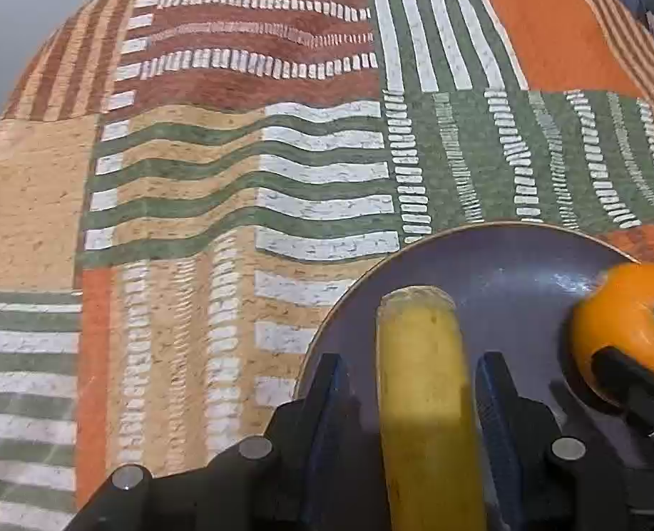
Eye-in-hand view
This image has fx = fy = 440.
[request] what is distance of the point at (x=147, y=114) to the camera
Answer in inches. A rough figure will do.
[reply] Approximately 10 inches
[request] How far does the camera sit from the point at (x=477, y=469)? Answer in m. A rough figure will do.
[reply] Approximately 0.13 meters
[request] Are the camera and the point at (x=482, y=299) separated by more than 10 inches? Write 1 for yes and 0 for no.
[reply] 0
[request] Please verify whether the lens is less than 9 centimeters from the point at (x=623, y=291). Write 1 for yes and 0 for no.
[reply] 0
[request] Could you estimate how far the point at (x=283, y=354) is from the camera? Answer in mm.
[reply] Approximately 192 millimeters
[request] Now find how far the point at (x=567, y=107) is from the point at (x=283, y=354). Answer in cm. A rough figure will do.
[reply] Approximately 25 centimeters
